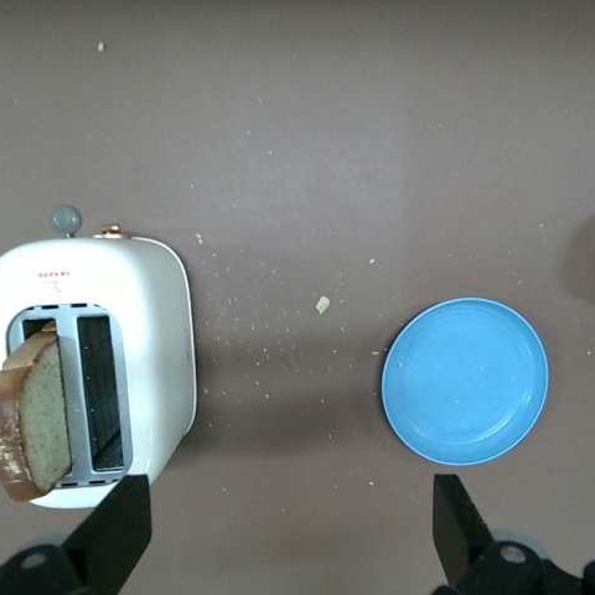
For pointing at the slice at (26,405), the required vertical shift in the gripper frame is down.
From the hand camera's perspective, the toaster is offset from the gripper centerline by 5.5 cm up.
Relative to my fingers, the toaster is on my left.
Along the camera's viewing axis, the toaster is 37.4 cm out.
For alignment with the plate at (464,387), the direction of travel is right.
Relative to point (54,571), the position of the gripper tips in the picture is higher.
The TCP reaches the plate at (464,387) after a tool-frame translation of 17.6 cm right, 7.4 cm down and 40.0 cm forward.
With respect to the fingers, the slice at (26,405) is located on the left.
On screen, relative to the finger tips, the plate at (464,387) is higher.
